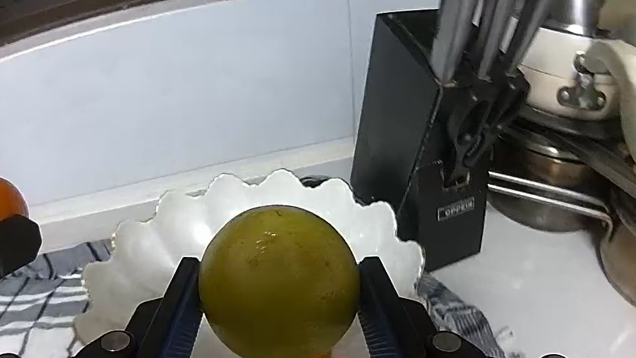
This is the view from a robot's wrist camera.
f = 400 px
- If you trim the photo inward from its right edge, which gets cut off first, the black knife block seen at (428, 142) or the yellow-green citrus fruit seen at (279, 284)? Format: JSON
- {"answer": "the black knife block"}
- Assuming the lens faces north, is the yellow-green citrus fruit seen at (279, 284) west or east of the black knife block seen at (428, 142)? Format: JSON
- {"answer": "west"}
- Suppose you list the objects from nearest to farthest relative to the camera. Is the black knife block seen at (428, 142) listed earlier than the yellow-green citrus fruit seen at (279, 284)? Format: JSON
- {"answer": "no"}
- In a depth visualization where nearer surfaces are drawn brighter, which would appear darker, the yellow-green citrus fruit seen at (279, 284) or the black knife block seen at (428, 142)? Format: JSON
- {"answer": "the black knife block"}
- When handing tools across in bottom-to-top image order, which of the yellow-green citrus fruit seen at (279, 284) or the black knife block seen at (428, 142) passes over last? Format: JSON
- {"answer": "the black knife block"}
